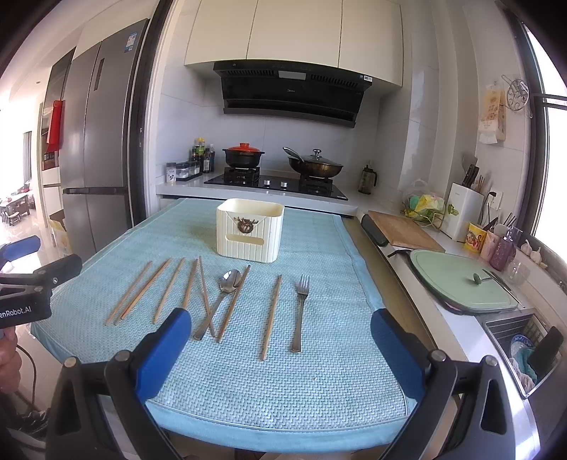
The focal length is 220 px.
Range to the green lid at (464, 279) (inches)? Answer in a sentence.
That's 16.3 inches.

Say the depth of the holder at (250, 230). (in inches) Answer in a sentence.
I'd estimate 20.2 inches.

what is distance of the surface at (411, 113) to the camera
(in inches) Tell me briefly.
31.5 inches.

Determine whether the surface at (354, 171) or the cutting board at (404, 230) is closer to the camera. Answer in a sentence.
The cutting board at (404, 230) is closer to the camera.

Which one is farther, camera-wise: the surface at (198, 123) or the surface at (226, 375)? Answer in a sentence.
The surface at (198, 123) is farther.

